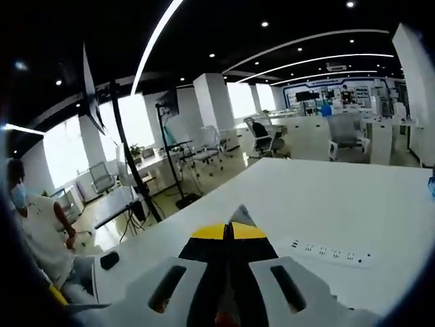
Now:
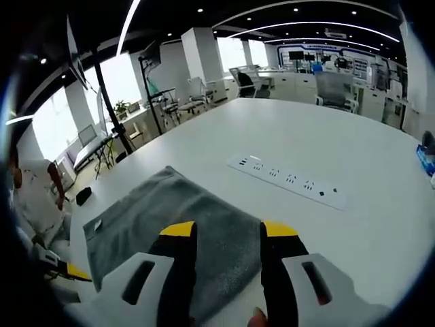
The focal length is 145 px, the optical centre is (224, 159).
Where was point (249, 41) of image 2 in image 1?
[257, 85]
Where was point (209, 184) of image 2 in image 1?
hidden
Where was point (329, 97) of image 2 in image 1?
[341, 138]
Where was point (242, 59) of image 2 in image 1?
[252, 104]
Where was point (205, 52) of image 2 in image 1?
[217, 99]
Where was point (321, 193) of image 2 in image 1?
[360, 261]
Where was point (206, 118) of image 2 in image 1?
[239, 186]
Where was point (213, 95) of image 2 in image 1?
[226, 144]
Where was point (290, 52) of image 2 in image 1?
[297, 94]
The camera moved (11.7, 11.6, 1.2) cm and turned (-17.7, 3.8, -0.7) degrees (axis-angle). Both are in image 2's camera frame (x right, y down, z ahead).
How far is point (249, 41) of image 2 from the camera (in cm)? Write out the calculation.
In image 1: (257, 85)
Lens distortion: too large to triangulate
Depth ≈ 478.9 cm
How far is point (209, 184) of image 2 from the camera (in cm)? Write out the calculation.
In image 1: hidden, so can't triangulate
Depth ≈ 31.6 cm
